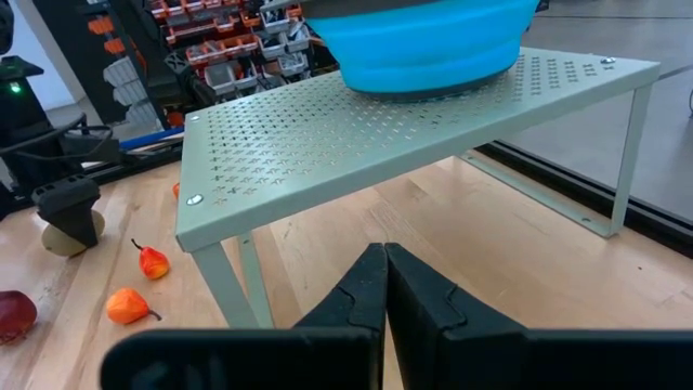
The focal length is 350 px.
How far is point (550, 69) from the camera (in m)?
0.26
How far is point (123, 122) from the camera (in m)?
3.67
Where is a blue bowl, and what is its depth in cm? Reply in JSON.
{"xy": [431, 47], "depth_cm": 21.9}
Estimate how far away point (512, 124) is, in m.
0.21
